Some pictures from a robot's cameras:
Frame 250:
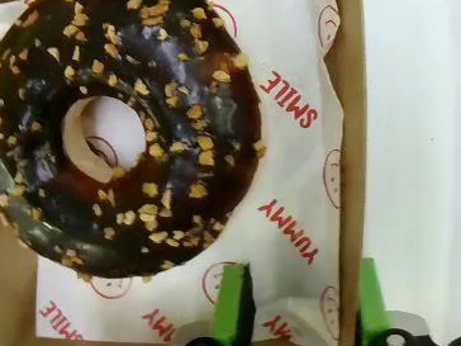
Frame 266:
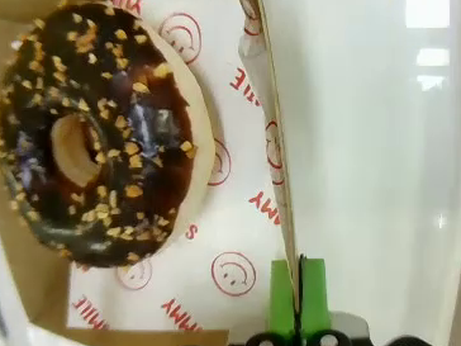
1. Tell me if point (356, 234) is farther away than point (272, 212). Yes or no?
Yes.
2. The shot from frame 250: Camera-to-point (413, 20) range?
0.128 meters.
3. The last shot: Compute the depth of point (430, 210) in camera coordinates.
0.180 meters.
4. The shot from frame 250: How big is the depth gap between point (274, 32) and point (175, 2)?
0.021 meters.
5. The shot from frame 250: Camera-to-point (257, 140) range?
0.121 meters.
